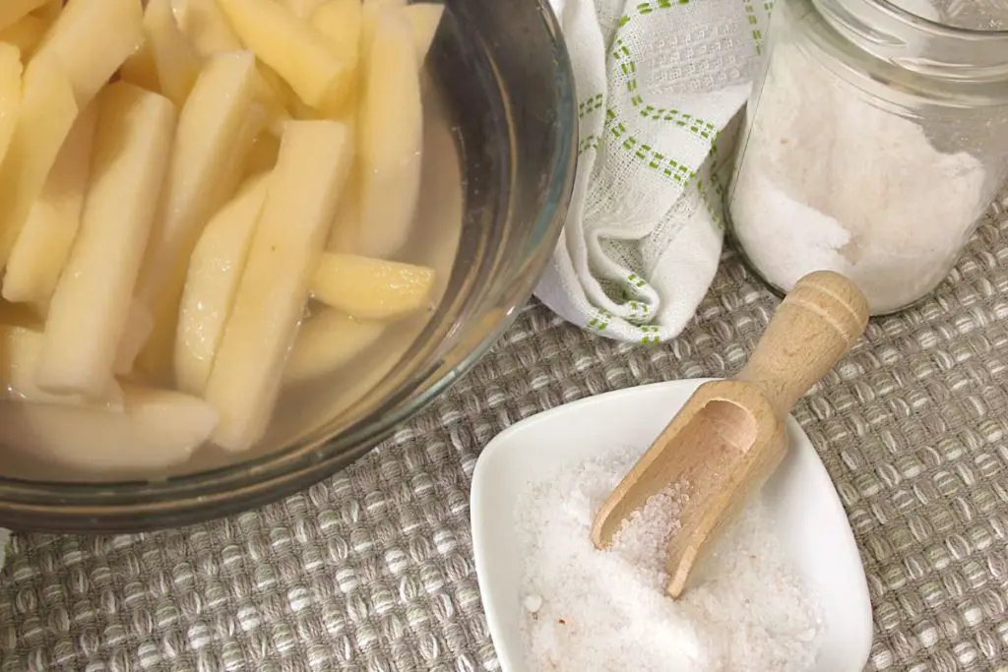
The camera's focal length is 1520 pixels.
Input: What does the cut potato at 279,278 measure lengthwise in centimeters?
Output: 7.5
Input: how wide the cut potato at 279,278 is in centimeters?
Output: 1.4
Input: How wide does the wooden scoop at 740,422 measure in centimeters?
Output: 2.6
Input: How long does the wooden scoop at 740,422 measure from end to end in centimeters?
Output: 8.5
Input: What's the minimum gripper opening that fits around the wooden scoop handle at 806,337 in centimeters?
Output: 1.9
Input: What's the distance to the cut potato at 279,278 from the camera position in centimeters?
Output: 33.4
